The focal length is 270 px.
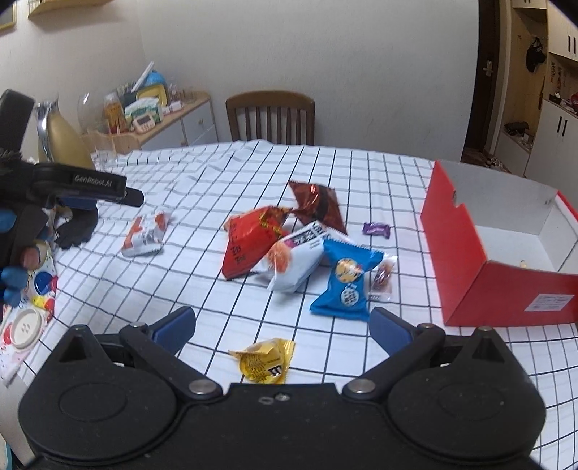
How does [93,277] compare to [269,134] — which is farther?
[269,134]

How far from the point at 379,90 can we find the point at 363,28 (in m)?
0.291

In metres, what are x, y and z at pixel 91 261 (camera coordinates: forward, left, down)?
(0.360, 0.317, 0.025)

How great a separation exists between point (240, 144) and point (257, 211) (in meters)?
0.359

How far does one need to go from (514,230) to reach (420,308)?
0.278 meters

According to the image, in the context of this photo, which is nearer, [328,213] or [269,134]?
[328,213]

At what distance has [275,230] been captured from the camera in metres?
0.305

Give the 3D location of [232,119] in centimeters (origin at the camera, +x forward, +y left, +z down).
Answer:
(114.3, 24.0, -58.9)

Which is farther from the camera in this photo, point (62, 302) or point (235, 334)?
point (62, 302)

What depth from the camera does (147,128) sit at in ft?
2.516

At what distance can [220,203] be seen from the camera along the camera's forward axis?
44.7 centimetres

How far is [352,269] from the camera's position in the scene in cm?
26.1

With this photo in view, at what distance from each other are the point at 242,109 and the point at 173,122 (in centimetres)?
38.1

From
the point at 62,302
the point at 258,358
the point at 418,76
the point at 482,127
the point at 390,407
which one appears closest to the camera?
the point at 390,407

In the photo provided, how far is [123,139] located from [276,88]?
2.299ft

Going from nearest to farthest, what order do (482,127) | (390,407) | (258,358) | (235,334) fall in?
(390,407) < (258,358) < (235,334) < (482,127)

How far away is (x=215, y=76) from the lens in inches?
40.67

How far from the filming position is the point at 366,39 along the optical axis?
82.2 centimetres

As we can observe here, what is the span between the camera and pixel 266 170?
522 mm

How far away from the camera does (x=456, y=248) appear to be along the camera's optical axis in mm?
243

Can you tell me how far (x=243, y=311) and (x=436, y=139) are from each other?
4.015ft

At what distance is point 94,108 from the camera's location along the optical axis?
65.9cm

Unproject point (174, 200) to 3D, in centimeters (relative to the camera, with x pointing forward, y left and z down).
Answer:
(47.0, 20.5, -8.6)
